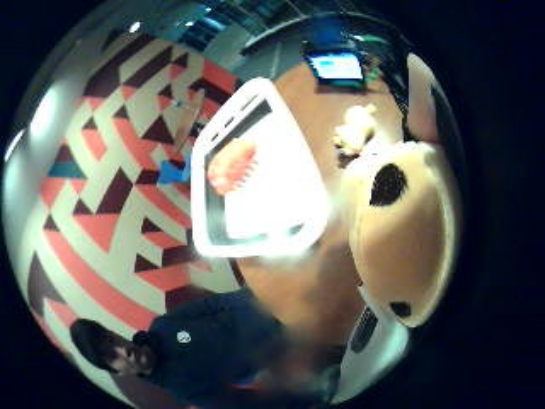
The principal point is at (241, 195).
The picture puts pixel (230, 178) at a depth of 0.326 m.
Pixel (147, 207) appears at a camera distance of 1.518 m.
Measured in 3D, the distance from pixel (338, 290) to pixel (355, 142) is 0.259 m.
